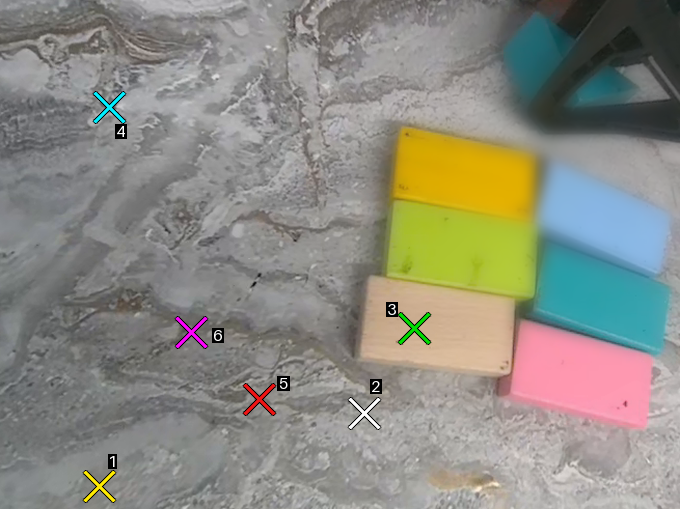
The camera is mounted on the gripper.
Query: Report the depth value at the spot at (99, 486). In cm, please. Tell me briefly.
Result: It's 25.4 centimeters away.
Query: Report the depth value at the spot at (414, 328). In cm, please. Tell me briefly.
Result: Looks like 26.3 centimeters.
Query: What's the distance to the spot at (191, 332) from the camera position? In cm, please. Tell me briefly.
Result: It's 26.9 centimeters away.
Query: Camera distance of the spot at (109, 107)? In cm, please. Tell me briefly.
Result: Maybe 28.7 centimeters.
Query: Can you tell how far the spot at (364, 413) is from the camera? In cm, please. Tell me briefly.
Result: Somewhere near 26.8 centimeters.
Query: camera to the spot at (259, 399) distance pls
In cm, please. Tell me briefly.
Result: 26.6 centimeters or so.
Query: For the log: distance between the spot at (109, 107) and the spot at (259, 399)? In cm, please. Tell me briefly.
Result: ~11.7 centimeters
